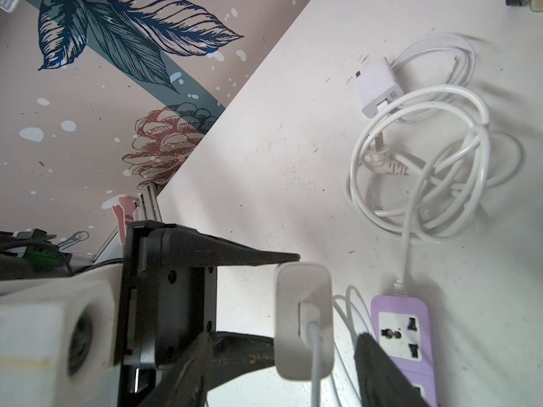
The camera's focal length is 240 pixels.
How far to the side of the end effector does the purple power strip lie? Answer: 11.1cm right
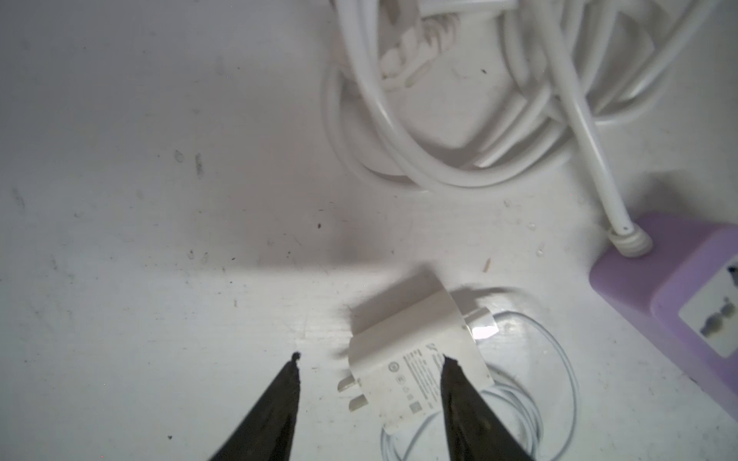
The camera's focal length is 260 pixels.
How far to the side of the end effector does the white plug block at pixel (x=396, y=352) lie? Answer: 1.5cm right
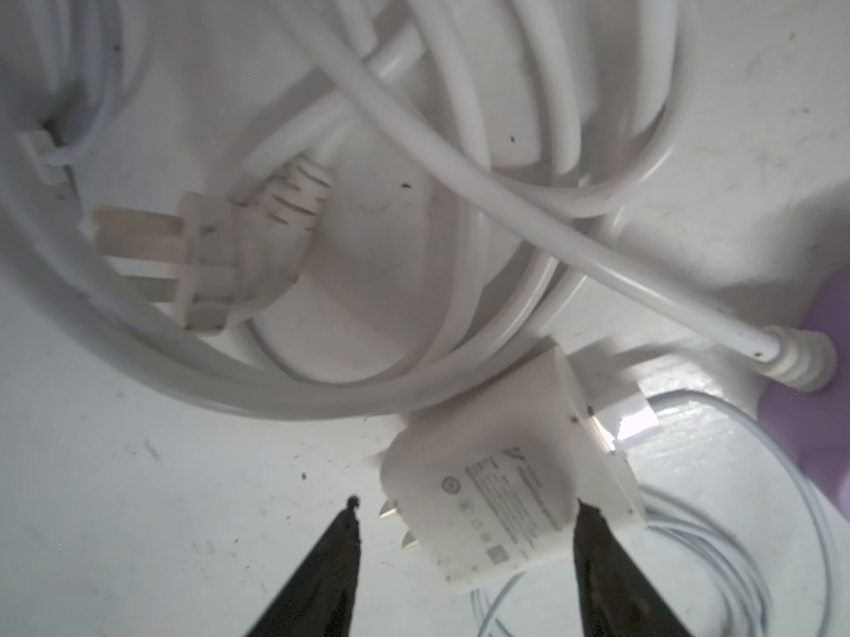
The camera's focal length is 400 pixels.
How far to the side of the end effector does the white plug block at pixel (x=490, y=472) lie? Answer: 0.8cm right
